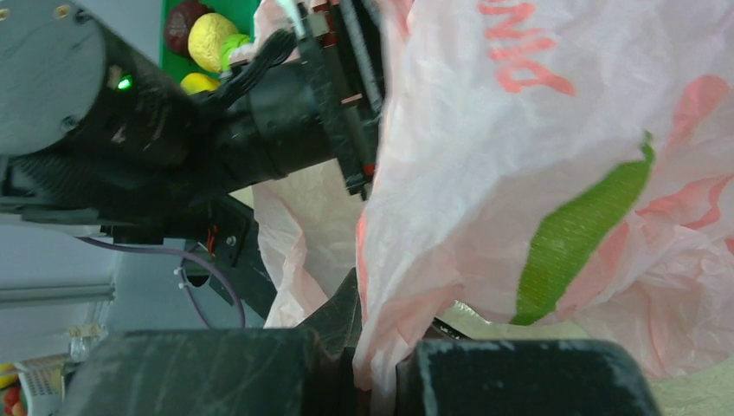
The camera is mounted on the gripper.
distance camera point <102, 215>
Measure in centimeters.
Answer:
Roughly 16.4 centimetres.
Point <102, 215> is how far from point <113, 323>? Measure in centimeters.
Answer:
Roughly 71.7 centimetres.
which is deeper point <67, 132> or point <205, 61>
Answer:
Point <205, 61>.
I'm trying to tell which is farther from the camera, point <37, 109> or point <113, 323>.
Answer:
Point <113, 323>.
